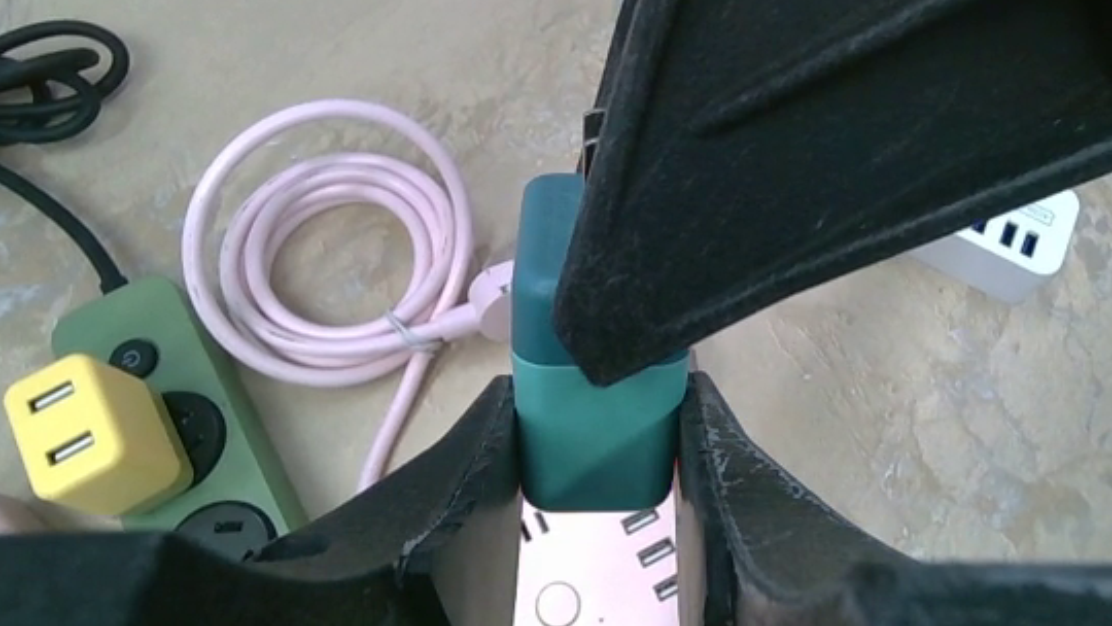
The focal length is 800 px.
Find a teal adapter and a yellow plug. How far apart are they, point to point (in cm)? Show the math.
Teal adapter: pixel (569, 431), depth ≈ 11.3 cm
Yellow plug: pixel (101, 451), depth ≈ 22.6 cm
Gap in the image plane ≈ 14.8 cm
Depth gap = 22.6 - 11.3 = 11.3 cm
Straight-line distance = sqrt(gap in the image plane^2 + depth gap^2) = sqrt(14.8^2 + 11.3^2) = 18.6 cm
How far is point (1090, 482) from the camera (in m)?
0.324
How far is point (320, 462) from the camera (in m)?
0.304
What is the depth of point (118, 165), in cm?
35.1
